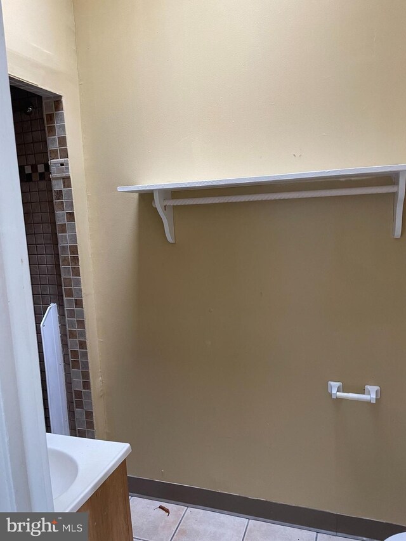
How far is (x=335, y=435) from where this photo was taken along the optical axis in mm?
1617

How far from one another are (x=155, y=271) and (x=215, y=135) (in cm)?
65

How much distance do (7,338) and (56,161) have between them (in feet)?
4.96

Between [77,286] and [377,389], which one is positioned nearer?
[377,389]

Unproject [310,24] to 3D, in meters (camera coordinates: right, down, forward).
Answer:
(0.40, -0.90, 1.45)

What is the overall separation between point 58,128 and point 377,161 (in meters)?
1.33

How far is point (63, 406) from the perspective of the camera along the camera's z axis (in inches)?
73.5

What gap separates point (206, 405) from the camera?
5.90 feet

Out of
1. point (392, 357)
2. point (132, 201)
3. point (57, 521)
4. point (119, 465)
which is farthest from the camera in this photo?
point (132, 201)

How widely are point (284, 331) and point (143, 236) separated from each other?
2.47 ft

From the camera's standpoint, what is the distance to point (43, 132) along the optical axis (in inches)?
78.1

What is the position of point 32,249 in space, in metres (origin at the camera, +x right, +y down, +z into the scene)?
(-0.91, -0.11, 2.12)

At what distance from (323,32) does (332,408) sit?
4.73ft

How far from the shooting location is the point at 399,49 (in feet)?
4.49

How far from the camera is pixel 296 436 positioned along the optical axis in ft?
5.49

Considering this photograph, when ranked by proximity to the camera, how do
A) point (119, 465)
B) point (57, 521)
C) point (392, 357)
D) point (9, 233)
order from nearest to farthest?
point (9, 233)
point (57, 521)
point (119, 465)
point (392, 357)

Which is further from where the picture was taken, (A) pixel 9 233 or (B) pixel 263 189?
(B) pixel 263 189

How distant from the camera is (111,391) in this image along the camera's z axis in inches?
77.6

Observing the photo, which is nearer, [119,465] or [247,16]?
[119,465]

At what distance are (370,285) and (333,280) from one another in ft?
0.43

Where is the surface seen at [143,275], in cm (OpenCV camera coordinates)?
(-28, 2, 183)

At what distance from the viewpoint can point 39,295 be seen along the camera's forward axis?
7.04ft

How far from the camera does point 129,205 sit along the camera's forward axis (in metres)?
1.80
